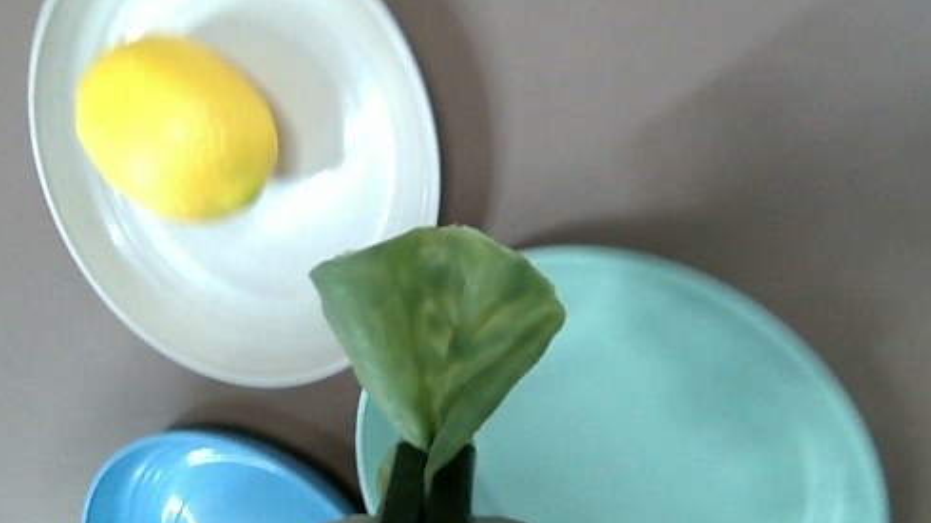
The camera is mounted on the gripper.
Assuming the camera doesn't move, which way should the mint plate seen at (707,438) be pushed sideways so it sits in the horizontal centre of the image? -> left
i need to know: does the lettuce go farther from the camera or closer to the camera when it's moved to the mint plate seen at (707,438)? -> farther
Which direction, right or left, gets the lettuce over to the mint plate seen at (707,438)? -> right
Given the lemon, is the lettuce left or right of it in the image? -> right
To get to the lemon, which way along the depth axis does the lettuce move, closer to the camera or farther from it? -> farther
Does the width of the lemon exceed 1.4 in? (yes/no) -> yes
